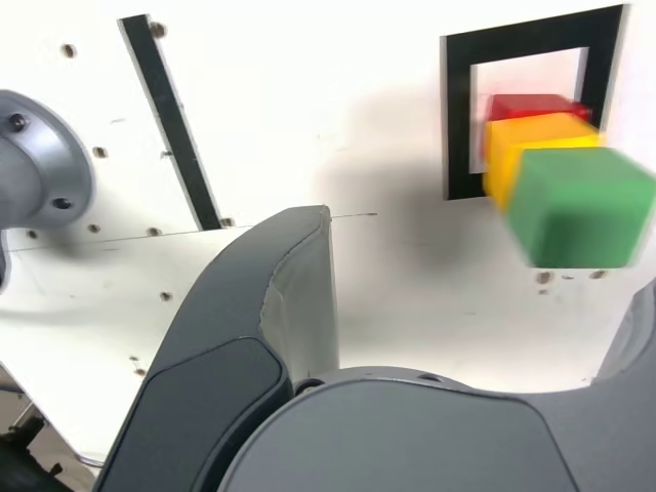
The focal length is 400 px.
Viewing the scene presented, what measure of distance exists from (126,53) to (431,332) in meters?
0.313

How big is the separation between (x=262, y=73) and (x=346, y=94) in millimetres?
55

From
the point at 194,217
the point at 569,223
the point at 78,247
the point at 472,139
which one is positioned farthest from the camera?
the point at 78,247

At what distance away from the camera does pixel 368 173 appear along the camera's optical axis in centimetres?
28.0

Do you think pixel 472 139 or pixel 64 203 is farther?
pixel 64 203

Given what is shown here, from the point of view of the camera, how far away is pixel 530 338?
1.136ft

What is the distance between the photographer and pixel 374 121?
0.260 metres

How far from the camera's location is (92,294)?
36.6 centimetres

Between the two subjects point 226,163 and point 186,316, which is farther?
point 226,163

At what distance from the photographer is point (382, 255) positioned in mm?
315

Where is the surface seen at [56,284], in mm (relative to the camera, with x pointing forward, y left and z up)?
(363, 245, -35)

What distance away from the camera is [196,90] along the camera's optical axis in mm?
260

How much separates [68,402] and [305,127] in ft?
1.421

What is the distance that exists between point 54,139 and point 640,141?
39.0cm

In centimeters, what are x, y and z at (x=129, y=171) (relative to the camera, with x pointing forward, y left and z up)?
(29.5, 14.5, 5.6)

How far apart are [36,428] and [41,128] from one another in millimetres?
1412

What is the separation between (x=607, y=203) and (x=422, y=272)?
0.183 metres

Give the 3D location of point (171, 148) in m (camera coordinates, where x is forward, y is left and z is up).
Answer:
(0.283, 0.109, 0.070)

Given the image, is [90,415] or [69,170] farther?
[90,415]

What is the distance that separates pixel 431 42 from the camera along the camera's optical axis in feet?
0.766

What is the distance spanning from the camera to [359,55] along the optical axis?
0.790ft

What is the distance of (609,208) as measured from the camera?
143 millimetres

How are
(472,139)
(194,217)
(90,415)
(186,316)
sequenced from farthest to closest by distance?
(90,415)
(194,217)
(472,139)
(186,316)
